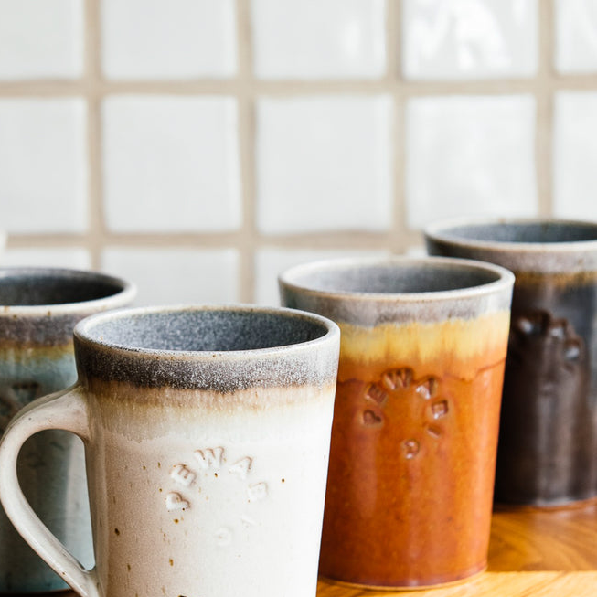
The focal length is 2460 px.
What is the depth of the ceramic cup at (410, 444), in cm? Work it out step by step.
Edge pixels: (395, 257), (395, 589)
Actual size ≈ 14.9 cm
Apparent size = 589 − 257 = 332 px
Distance = focal length × actual size ÷ apparent size = 2460 × 14.9 ÷ 332 = 110.4 cm
